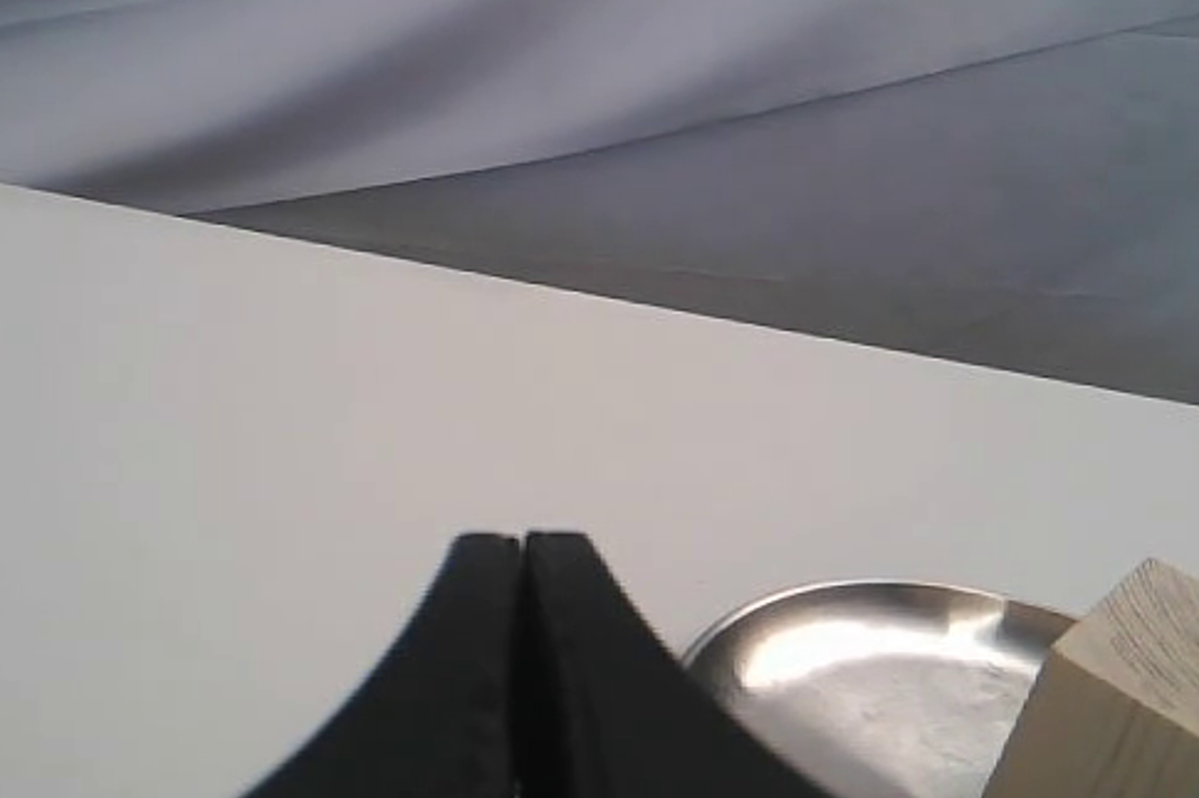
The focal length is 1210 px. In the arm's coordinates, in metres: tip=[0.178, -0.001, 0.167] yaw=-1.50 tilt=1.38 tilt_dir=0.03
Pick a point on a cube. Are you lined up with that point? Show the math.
Cube: pixel (1155, 777)
Where the gripper would land if it went straight down: below the image
Error right in the image ≈ 0.180 m
Error up in the image ≈ 0.115 m
Image right, in the arm's axes = (cos(yaw), sin(yaw)) = (cos(-1.50), sin(-1.50)) = (0.071, -0.997)
Image up, in the arm's axes = (-sin(yaw), cos(yaw)) = (0.997, 0.071)
Move = error right × image right + error up × image up = 0.180 × (0.071, -0.997) + 0.115 × (0.997, 0.071) = (0.127, -0.171) m
New position = tip + move = (0.178, -0.001) + (0.127, -0.171) = (0.305, -0.172) m
Length of the move = √(0.127² + (-0.171)²) = 0.213 m
Lined up (within 0.02 m)? 0.213 ≥ 0.02, so no
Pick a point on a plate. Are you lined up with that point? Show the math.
Plate: pixel (849, 675)
Where the gripper would land if it went straight down: below the image
Error right in the image ≈ 0.147 m
Error up in the image ≈ 0.204 m
Image right, in the arm's axes = (cos(yaw), sin(yaw)) = (cos(-1.50), sin(-1.50)) = (0.071, -0.997)
Image up, in the arm's axes = (-sin(yaw), cos(yaw)) = (0.997, 0.071)
Move = error right × image right + error up × image up = 0.147 × (0.071, -0.997) + 0.204 × (0.997, 0.071) = (0.214, -0.132) m
New position = tip + move = (0.178, -0.001) + (0.214, -0.132) = (0.392, -0.133) m
Length of the move = √(0.214² + (-0.132)²) = 0.251 m
Lined up (within 0.02 m)? 0.251 ≥ 0.02, so no
